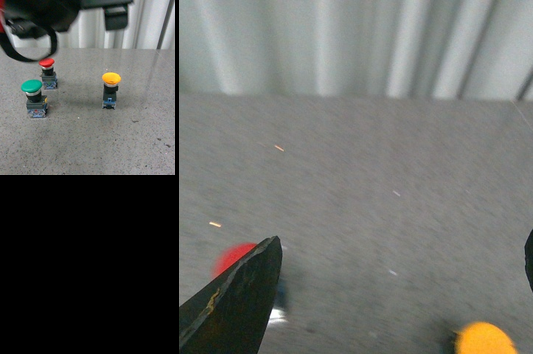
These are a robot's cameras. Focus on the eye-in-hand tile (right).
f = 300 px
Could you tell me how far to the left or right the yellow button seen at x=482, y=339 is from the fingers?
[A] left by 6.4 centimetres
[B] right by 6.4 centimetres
B
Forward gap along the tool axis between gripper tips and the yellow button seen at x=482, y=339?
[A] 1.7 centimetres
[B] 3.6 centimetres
B
